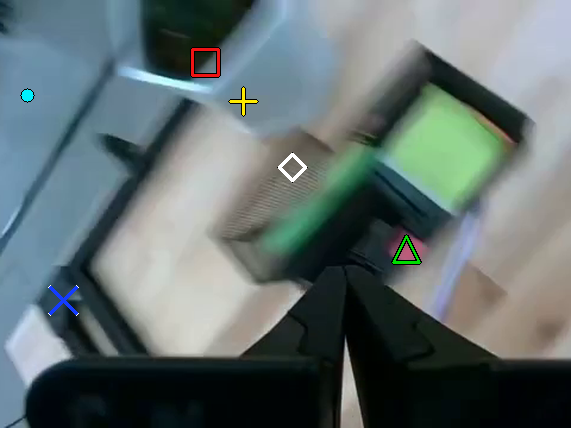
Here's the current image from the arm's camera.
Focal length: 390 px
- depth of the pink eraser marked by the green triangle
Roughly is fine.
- That's 29 centimeters.
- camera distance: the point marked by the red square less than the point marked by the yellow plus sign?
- yes
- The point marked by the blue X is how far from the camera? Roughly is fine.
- 46 centimeters.
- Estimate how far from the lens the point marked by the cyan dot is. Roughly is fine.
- Close to 216 centimeters.
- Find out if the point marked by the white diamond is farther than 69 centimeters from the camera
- no
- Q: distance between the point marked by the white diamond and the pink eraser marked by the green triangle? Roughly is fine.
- Roughly 14 centimeters.
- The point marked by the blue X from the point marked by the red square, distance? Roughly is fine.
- About 35 centimeters apart.
